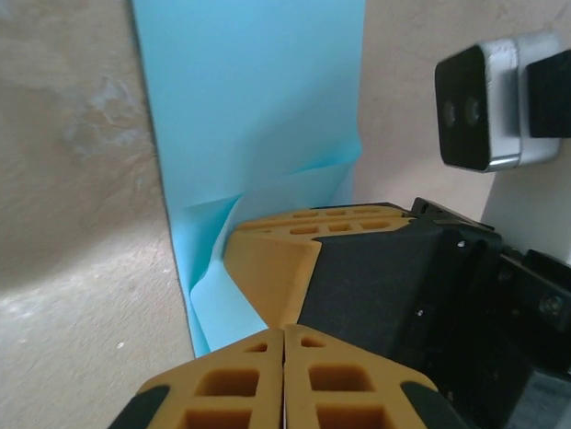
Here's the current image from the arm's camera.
Determine the distance from the sheet at (255, 102) to point (133, 98). Tell me briefly. -> That's roughly 4.2 centimetres.
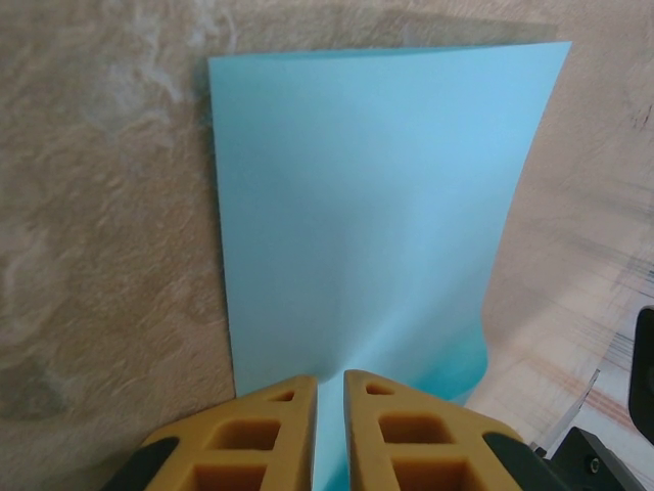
Determine the distance from the sheet at (377, 205) to point (270, 221). Tell me briefly. -> That's roughly 2.6 centimetres.
